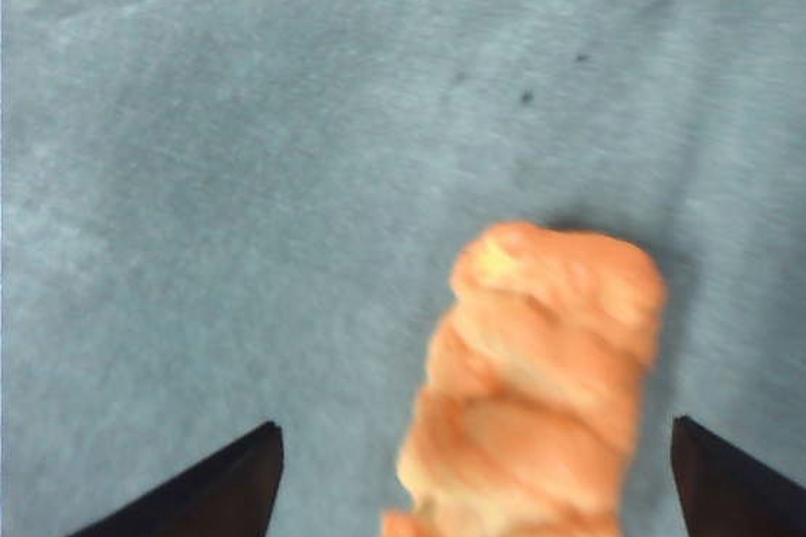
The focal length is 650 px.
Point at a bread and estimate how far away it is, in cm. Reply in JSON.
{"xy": [523, 439], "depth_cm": 15.1}
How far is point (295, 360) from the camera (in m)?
0.209
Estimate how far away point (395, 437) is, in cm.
19.8
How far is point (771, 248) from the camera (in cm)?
19.1
